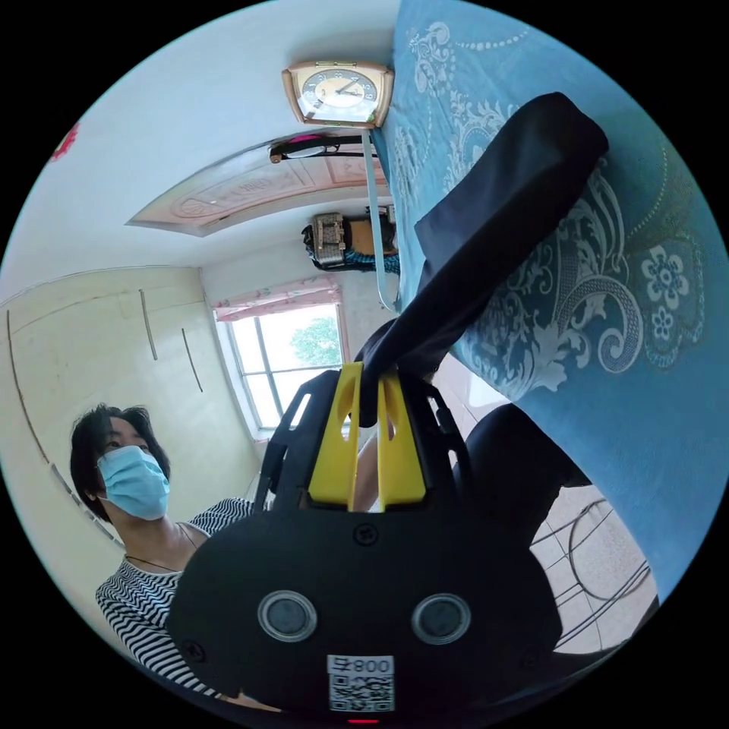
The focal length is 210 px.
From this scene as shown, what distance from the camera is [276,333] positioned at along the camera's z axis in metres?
3.613

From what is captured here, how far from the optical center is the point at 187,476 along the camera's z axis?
7.973ft

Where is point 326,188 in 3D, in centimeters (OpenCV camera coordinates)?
(-41.1, -179.4, 164.3)

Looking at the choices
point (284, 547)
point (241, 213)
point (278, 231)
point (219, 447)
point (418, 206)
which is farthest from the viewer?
point (219, 447)

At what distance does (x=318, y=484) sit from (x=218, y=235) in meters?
3.082

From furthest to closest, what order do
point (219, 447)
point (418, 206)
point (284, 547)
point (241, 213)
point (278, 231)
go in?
point (219, 447) > point (278, 231) > point (241, 213) > point (418, 206) > point (284, 547)

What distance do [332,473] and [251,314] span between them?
3.937m

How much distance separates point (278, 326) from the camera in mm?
3563

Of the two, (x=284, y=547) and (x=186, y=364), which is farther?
(x=186, y=364)

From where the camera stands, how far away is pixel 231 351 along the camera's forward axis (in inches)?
144.45

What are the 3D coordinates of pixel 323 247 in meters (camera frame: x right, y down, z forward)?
(-0.505, -1.409, 2.200)

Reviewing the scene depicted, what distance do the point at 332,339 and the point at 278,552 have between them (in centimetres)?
372.9

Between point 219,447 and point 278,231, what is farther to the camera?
point 219,447

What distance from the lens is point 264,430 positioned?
443.7cm

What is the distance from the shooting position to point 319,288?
3.156 meters

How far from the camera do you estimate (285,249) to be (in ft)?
9.589

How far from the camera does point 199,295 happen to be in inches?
116.59

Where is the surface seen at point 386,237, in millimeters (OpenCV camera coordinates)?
(220, -1534, 2187)

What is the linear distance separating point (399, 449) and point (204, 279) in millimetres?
4474

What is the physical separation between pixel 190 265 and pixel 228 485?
4048 millimetres

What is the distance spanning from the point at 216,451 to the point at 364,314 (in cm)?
362.8

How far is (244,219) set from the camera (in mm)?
1750

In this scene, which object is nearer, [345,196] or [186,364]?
[345,196]
